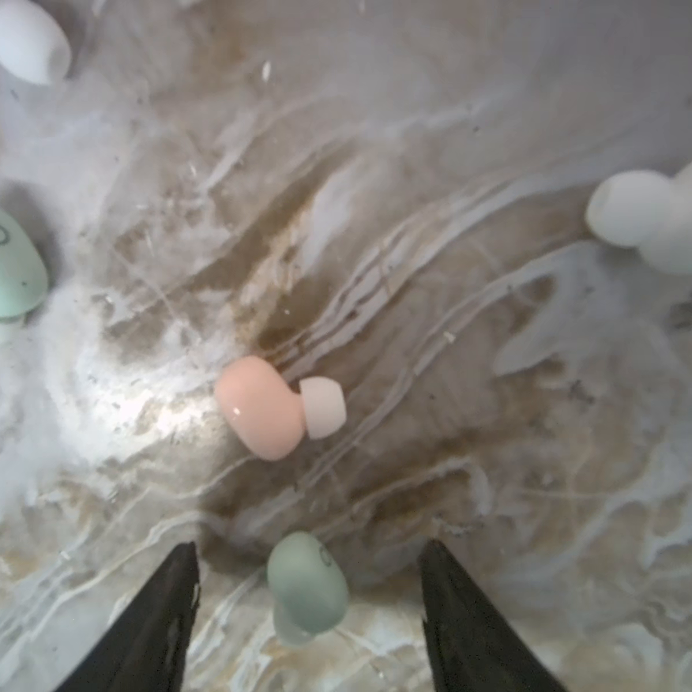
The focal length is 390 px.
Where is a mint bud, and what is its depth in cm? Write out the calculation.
Pixel: (308, 590)
Edges: (274, 600), (339, 568)
Size in pixels = √((339 - 274)² + (600 - 568)²) = 72 px
True size ≈ 1.8 cm
Distance = focal length · true size / size in pixels = 390 · 1.8 / 72 = 9.8 cm
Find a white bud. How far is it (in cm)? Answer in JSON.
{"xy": [688, 209], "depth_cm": 6.4}
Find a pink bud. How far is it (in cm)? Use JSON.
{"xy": [274, 413], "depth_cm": 7.8}
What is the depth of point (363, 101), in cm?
7.5
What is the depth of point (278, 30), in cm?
7.3
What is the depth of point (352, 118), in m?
0.076
